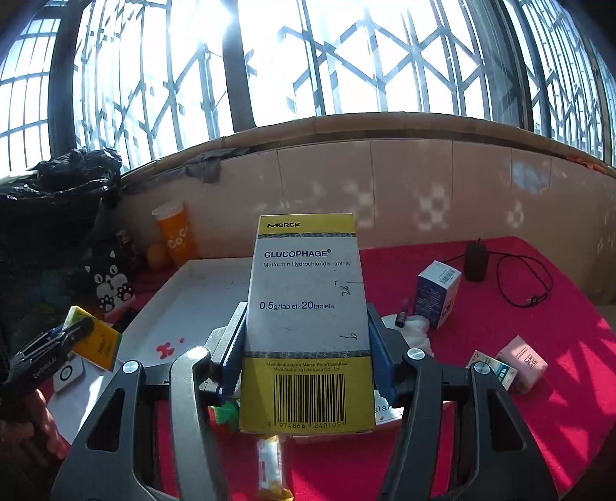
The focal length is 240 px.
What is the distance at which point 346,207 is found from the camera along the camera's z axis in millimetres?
516

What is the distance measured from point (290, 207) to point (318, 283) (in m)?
0.438

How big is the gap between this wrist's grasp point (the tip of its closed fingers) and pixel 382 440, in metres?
0.186

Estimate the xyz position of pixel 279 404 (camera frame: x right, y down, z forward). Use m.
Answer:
(-0.010, 0.059, 0.077)

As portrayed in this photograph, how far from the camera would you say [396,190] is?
485 millimetres

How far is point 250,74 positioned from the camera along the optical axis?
0.527 meters

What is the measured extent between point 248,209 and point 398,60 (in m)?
0.645

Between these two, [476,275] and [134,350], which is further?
[476,275]

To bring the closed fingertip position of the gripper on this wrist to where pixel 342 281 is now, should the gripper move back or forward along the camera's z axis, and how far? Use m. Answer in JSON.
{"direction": "back", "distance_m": 0.019}

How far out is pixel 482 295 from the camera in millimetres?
332

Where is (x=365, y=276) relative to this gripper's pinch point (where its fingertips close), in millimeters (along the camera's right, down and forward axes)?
(118, 13, 324)

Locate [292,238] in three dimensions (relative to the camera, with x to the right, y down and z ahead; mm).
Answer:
(-7, -7, 125)

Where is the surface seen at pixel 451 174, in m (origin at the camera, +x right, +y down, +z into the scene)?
(0.334, -0.176, 0.449)

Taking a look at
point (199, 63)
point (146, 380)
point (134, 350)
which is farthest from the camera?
point (199, 63)

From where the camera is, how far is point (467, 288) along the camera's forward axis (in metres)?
0.361

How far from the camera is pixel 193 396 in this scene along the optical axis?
0.177 ft

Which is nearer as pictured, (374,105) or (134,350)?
(134,350)

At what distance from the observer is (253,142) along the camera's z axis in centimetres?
49.5

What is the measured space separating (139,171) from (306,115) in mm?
504

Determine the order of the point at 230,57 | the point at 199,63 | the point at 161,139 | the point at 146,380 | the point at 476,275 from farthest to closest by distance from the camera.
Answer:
1. the point at 161,139
2. the point at 199,63
3. the point at 230,57
4. the point at 476,275
5. the point at 146,380

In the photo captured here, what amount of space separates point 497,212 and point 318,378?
0.647 m

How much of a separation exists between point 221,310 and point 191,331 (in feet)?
0.233

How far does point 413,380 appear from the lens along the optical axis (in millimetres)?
65

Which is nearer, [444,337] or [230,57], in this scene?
[444,337]

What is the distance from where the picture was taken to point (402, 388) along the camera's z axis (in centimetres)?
6.4

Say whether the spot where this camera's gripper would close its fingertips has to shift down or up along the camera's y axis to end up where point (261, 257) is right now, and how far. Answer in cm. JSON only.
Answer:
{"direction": "up", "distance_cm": 3.4}

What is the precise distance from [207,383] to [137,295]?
56.4 cm
